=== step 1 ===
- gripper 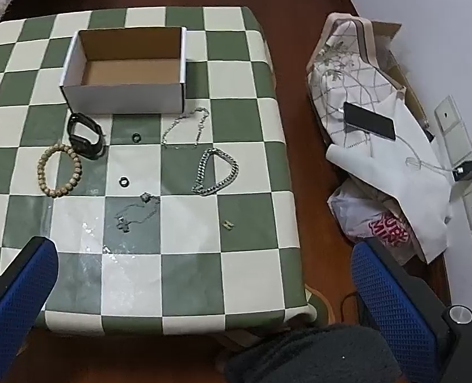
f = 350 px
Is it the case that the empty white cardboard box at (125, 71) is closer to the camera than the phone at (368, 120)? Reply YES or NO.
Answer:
YES
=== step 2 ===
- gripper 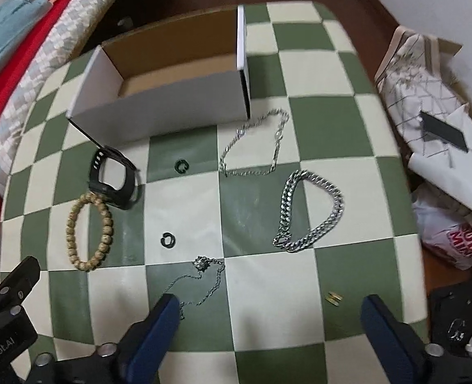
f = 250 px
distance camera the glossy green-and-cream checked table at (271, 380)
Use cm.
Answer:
16.8
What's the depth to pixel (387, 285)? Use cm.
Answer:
18.0
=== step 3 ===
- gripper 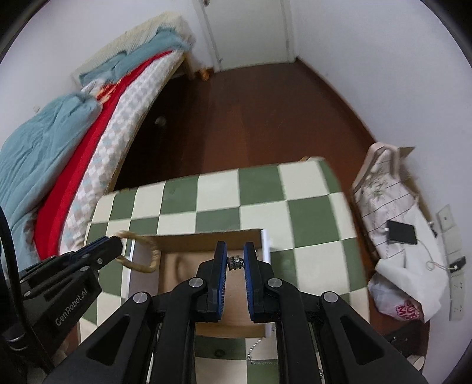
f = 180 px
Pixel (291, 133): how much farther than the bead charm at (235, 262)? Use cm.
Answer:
86.1
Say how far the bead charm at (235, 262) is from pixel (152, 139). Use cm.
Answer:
137.1
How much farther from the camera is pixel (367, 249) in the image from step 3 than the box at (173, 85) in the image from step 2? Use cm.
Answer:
39.6
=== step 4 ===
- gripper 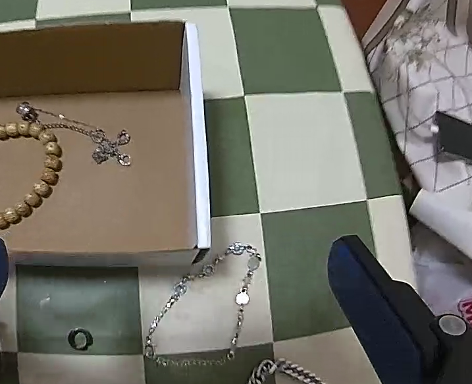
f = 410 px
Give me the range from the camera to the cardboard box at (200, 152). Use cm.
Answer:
18.3
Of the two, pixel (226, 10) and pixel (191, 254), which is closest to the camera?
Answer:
pixel (191, 254)
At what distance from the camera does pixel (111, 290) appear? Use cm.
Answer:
22.9
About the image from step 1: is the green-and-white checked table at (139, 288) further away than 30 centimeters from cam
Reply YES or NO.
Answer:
YES
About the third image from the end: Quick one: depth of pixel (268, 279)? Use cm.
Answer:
19.9
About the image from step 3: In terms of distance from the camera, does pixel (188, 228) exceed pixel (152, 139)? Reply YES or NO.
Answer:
NO
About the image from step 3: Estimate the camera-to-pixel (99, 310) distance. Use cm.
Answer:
24.3
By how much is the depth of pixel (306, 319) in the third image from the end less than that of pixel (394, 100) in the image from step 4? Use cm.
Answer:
44.7
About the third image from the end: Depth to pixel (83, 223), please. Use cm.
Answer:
24.9
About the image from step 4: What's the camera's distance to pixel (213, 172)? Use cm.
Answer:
25.9
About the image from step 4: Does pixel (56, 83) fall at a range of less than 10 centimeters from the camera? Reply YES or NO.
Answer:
NO
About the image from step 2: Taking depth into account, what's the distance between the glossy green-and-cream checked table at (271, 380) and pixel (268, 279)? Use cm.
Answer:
9.0
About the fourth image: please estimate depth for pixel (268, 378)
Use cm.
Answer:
23.1
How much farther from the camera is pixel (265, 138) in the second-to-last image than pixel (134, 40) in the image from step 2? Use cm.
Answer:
74.7
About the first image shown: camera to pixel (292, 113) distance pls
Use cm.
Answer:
110.6
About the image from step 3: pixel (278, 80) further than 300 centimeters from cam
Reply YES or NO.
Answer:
NO
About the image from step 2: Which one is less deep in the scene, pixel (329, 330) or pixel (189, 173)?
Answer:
pixel (329, 330)
